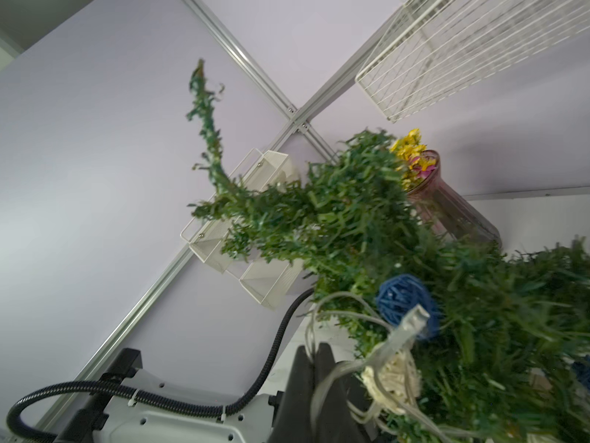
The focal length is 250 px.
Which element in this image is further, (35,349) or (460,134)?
(35,349)

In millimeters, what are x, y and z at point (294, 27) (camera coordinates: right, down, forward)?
(2, -401, 545)

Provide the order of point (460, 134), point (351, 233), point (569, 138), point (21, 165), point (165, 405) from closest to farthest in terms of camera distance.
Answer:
point (351, 233) < point (165, 405) < point (569, 138) < point (460, 134) < point (21, 165)

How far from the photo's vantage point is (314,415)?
2.56 inches

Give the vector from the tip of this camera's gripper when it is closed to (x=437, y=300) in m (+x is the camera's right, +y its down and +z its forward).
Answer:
(0.072, -0.008, 0.038)

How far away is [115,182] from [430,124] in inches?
29.98

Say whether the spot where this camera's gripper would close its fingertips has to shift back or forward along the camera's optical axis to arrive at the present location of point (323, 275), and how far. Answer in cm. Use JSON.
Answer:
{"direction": "forward", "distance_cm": 6.2}

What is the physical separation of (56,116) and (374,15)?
0.724 m

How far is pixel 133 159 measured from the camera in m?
0.665

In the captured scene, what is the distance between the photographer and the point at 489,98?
1.309 ft

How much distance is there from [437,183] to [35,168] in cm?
84.7

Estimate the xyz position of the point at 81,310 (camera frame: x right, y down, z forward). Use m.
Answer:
(-0.511, 0.199, 0.638)

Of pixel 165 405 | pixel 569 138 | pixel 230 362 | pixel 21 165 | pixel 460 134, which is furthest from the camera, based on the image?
pixel 230 362

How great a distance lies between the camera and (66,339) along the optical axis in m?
0.631

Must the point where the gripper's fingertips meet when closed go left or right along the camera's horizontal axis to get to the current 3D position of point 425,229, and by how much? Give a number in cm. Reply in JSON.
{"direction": "right", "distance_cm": 7.4}

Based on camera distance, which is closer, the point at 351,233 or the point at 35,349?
the point at 351,233

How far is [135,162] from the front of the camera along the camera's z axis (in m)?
0.665

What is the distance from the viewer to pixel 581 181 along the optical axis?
1.301ft

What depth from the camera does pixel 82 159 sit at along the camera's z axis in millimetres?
629

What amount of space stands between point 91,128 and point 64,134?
54 mm

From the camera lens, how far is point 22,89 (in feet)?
1.936

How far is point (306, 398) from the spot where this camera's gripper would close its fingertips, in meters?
0.027

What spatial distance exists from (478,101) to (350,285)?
0.458 metres

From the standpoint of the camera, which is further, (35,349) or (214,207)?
(35,349)

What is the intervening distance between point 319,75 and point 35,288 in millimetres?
808

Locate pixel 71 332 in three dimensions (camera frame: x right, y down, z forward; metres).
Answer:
(-0.530, 0.245, 0.634)

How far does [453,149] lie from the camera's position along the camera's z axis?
0.520m
